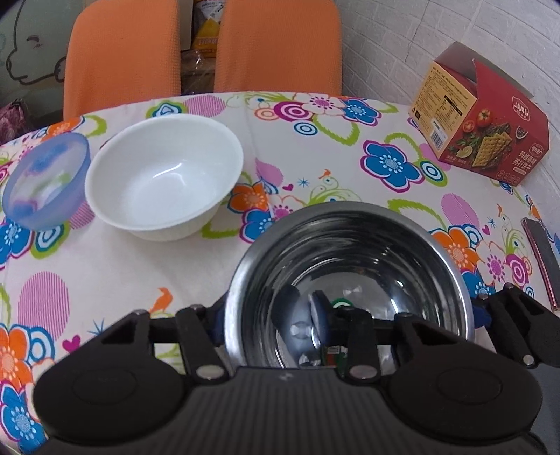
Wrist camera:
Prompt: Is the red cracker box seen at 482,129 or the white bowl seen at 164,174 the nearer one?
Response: white bowl

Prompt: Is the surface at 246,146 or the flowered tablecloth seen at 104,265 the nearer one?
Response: flowered tablecloth seen at 104,265

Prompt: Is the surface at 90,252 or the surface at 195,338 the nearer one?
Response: surface at 195,338

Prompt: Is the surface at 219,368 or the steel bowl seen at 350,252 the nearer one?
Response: surface at 219,368

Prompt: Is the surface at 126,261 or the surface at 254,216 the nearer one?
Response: surface at 126,261

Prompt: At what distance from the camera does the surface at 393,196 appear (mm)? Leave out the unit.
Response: 247

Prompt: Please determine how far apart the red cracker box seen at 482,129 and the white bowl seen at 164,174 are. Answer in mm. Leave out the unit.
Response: 378

